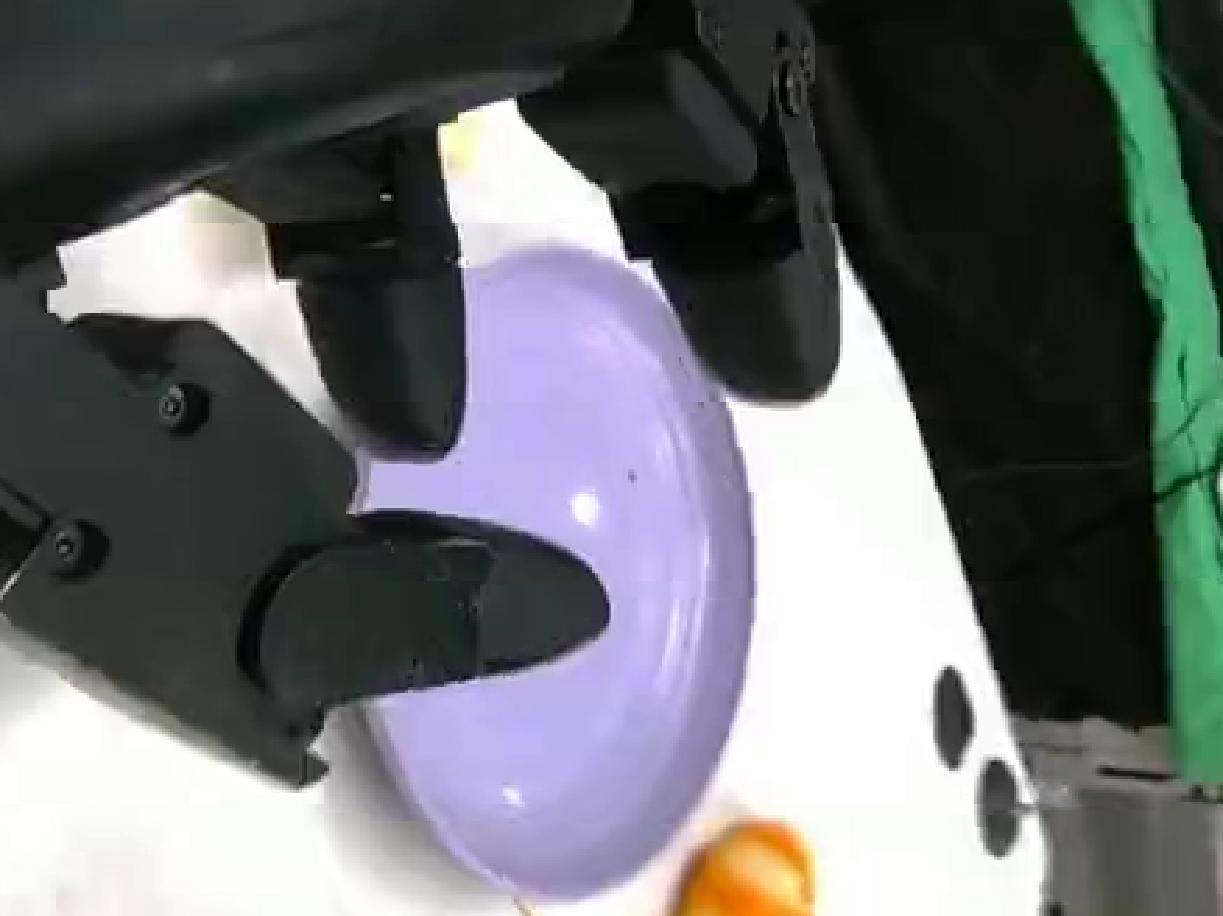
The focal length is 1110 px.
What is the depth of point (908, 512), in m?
0.61
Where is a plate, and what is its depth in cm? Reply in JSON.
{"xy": [624, 565], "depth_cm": 38.6}
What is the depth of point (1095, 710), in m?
0.94
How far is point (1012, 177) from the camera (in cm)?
84.9
